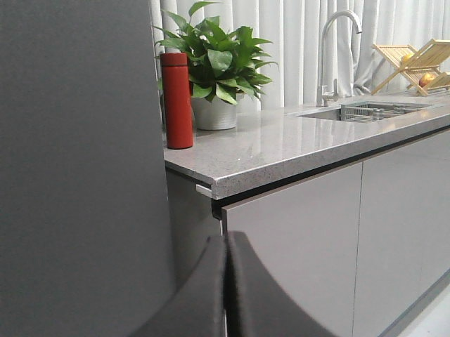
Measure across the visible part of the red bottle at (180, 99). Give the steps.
Real size ≈ 6.9 cm
Edges: (164, 101), (191, 99)
Size in pixels = √((191 - 164)² + (101 - 99)²) = 27 px
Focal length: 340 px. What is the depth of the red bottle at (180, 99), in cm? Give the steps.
Depth = focal length × real size / size in pixels = 340 × 6.9 / 27 = 86.9 cm
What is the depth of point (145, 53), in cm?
54.9
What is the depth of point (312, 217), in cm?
88.4
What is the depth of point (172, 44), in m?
1.08
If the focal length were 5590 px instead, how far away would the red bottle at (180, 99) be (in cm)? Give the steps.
Depth = focal length × real size / size in pixels = 5590 × 6.9 / 27 = 1428.6 cm
